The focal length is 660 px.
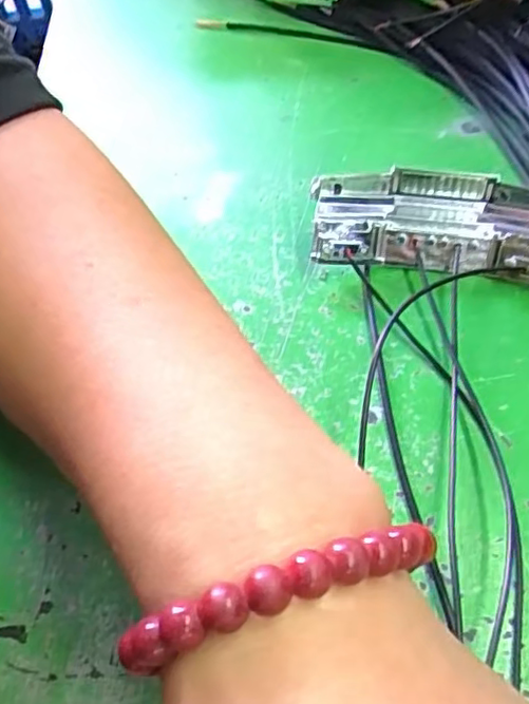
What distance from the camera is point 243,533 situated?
0.115 meters

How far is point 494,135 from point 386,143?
49mm

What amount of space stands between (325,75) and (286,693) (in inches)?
12.63

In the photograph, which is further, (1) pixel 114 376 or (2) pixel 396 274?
(2) pixel 396 274

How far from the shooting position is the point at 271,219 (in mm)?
288

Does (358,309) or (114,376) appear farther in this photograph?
(358,309)

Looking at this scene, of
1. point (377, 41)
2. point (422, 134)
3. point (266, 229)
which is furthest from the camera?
point (377, 41)

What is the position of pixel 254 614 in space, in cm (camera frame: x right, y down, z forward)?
(-0.2, 4.4, 10.8)

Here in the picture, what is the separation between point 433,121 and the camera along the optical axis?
12.54 inches

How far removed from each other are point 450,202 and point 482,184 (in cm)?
1.4

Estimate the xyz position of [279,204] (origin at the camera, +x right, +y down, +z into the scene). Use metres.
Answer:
(0.007, -0.065, 0.294)

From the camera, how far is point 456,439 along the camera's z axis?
0.718 feet

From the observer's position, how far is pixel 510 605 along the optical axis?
0.613 feet

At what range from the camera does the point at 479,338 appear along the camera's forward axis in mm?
242

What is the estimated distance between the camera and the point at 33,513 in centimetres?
21.7

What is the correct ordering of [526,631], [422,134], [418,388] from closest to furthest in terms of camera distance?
1. [526,631]
2. [418,388]
3. [422,134]

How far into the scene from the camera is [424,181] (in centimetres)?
26.3

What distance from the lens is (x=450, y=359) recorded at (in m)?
0.237

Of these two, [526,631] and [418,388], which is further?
[418,388]

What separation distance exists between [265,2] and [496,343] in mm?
260

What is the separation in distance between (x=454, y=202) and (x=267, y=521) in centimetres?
18.9

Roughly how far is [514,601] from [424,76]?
0.263m

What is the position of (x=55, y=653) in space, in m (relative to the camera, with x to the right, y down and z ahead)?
(-0.061, 0.088, 0.190)
